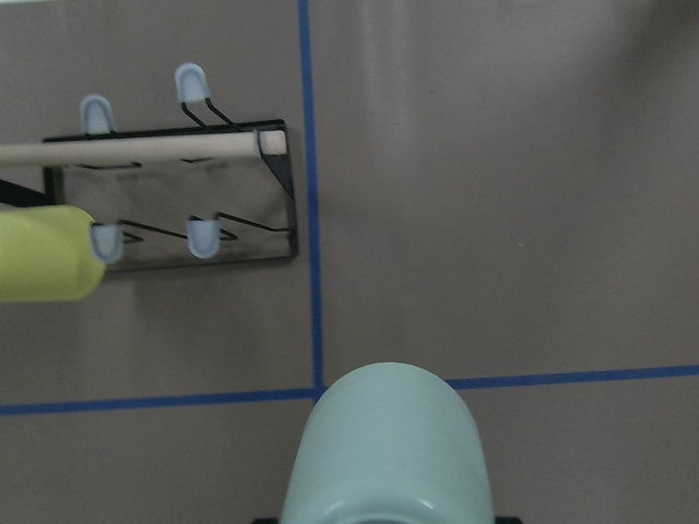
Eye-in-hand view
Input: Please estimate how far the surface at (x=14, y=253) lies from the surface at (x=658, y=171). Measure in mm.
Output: It's about 556 millimetres.
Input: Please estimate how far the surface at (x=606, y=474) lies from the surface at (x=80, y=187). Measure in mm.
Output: It's about 579 millimetres.
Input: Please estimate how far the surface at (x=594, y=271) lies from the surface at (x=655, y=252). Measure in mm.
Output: It's about 64 millimetres.
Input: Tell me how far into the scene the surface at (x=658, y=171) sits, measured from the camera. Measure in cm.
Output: About 50.0 centimetres from the camera.
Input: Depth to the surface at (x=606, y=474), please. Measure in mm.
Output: The depth is 492 millimetres.
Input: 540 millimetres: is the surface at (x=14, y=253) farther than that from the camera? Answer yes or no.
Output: No.
